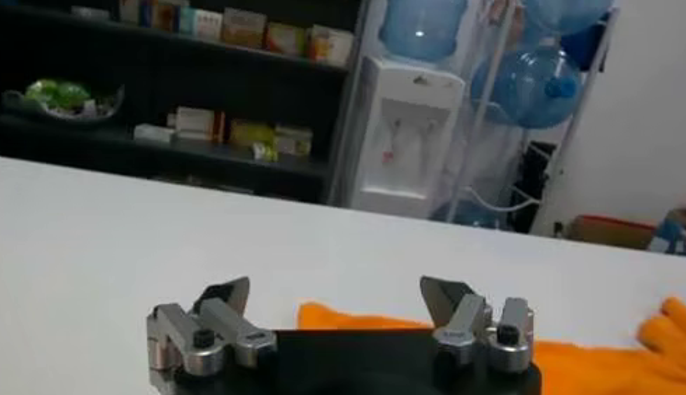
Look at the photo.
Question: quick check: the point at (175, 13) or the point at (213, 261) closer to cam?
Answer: The point at (213, 261)

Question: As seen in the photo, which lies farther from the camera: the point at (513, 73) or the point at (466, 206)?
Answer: The point at (466, 206)

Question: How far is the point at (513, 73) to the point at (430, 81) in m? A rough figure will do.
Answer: 0.3 m

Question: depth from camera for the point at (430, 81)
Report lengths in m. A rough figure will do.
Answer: 1.5 m

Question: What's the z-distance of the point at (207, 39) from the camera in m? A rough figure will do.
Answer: 1.5 m

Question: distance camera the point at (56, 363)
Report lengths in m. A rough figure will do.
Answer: 0.3 m

